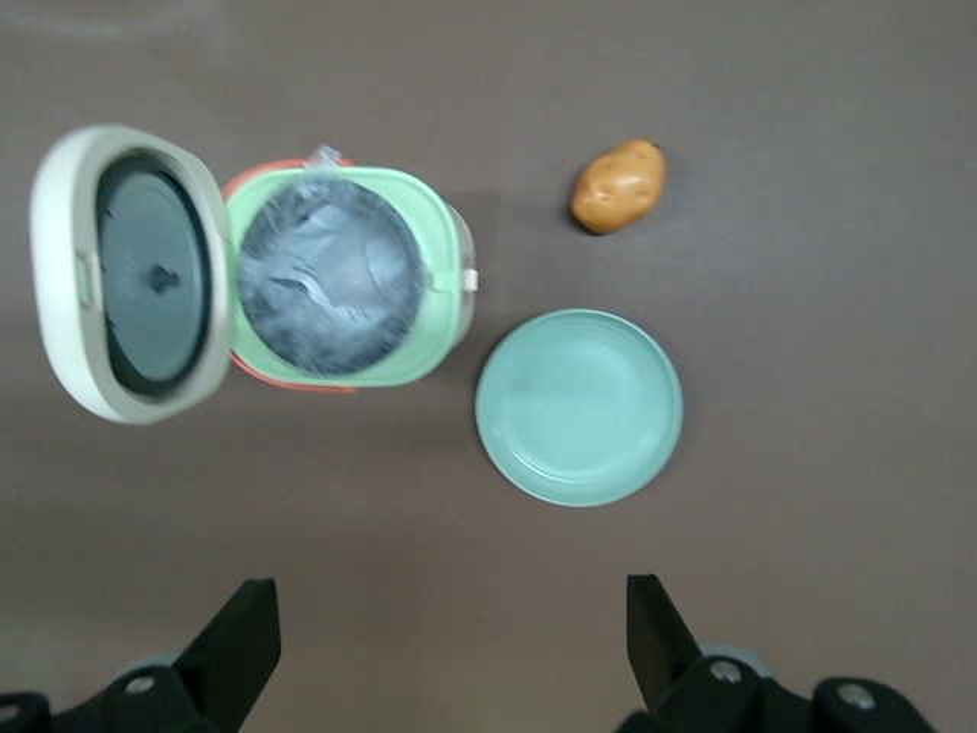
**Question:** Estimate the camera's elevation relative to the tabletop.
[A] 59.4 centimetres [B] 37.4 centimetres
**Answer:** A

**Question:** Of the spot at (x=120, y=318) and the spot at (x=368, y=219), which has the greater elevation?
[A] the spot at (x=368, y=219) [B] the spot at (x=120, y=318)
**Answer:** B

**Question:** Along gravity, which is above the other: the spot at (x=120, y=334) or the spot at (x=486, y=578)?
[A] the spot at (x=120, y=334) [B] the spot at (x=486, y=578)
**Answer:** A

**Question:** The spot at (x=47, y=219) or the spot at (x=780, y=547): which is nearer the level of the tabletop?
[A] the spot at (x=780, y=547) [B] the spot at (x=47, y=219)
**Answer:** A

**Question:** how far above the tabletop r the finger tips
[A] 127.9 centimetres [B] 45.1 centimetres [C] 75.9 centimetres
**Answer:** B

